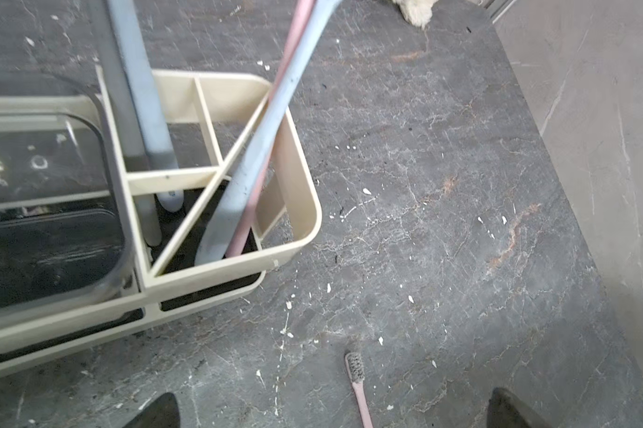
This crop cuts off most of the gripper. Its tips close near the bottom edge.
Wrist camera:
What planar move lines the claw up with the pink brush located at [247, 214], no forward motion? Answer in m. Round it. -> About 0.05 metres to the left and 0.02 metres up.
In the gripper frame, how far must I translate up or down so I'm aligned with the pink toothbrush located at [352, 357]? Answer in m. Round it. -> The TCP, moving up or down in the gripper frame to center on the pink toothbrush located at [352, 357], needs to go 0.11 metres down.
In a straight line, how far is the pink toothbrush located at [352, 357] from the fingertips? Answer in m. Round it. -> Distance is 0.16 metres.
